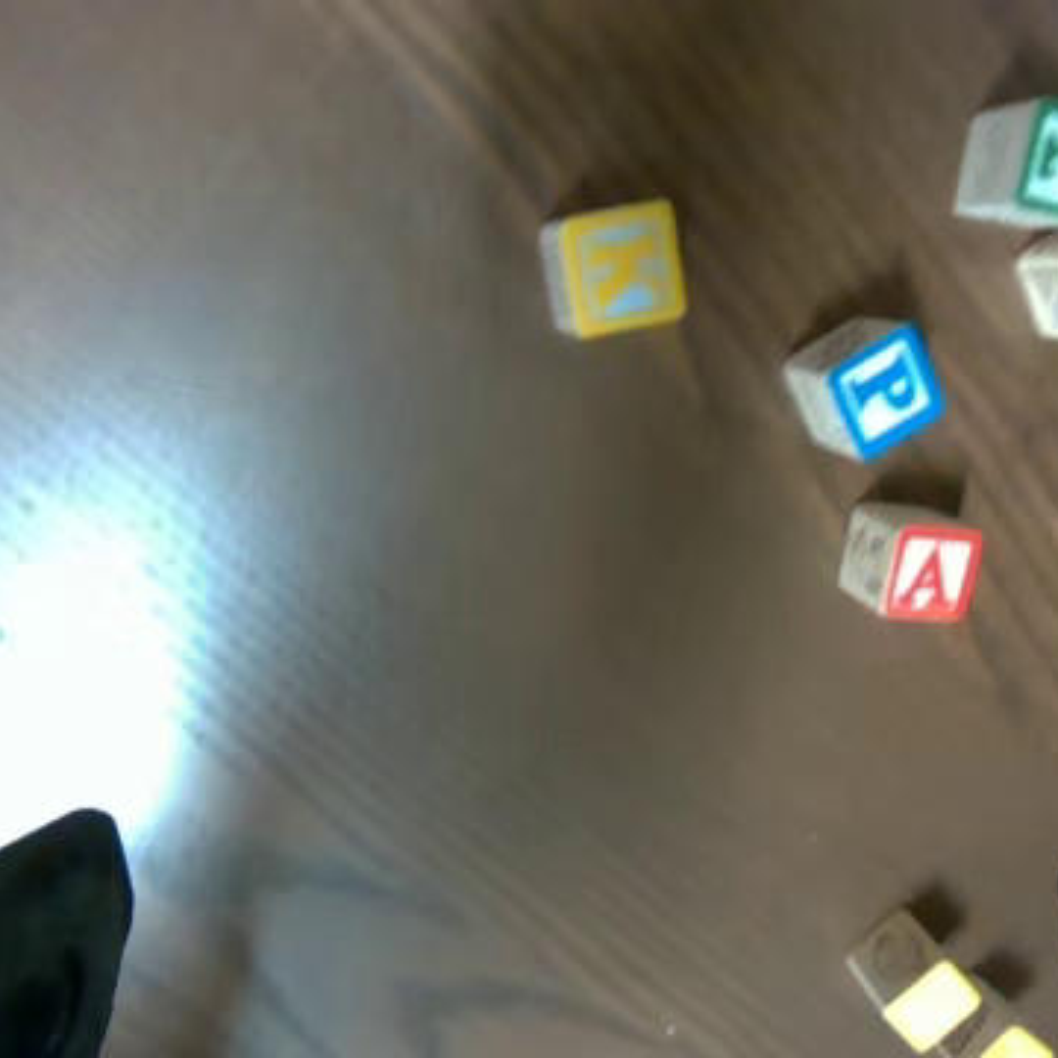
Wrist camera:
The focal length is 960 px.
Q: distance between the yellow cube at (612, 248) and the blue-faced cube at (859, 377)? 81mm
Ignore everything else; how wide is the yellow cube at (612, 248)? 35mm
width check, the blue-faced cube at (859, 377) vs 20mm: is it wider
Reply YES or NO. YES
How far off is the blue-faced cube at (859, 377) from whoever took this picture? 273mm
